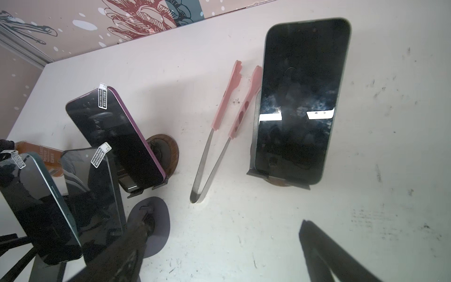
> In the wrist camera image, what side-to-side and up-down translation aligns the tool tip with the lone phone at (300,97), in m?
right 0.076 metres, then up 0.051 metres
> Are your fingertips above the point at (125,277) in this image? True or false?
true
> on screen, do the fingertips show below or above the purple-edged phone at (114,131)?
below
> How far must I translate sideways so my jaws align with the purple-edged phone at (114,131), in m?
left 0.147 metres
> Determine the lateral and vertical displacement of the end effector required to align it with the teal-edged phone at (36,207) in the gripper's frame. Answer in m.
left 0.243 metres, then down 0.080 metres
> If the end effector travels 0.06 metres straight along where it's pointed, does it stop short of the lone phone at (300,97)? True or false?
true
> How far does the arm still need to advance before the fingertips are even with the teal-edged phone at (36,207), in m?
0.087 metres
